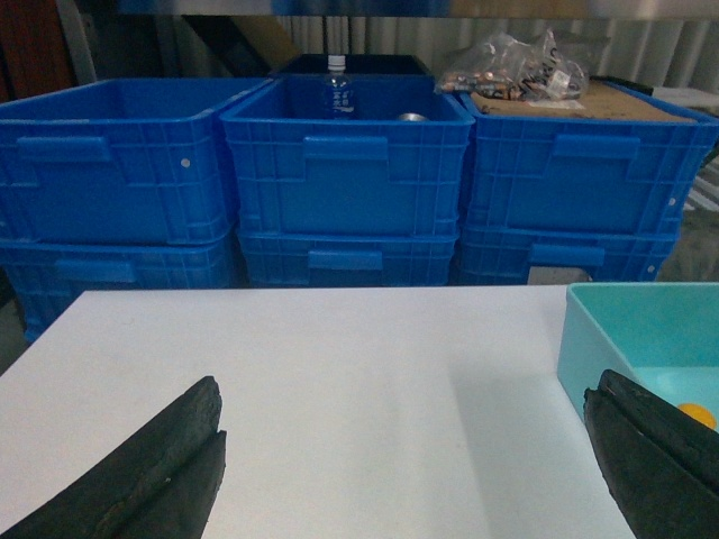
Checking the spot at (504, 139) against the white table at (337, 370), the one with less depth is the white table at (337, 370).
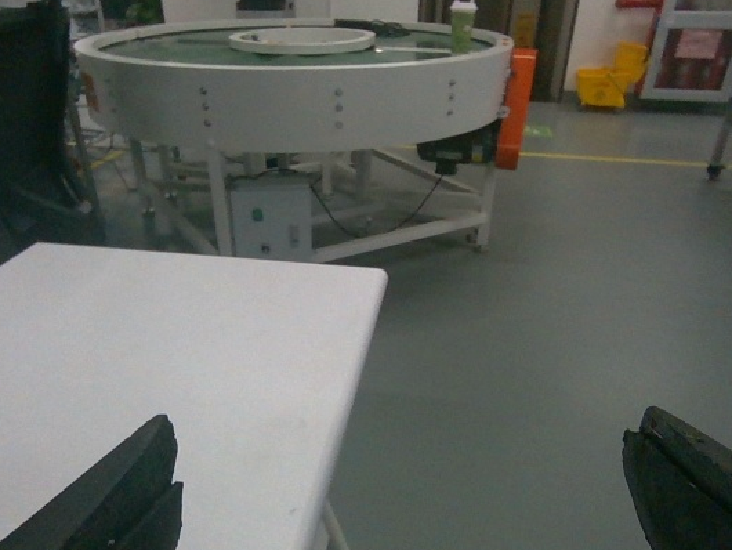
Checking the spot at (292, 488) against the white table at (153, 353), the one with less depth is the spot at (292, 488).
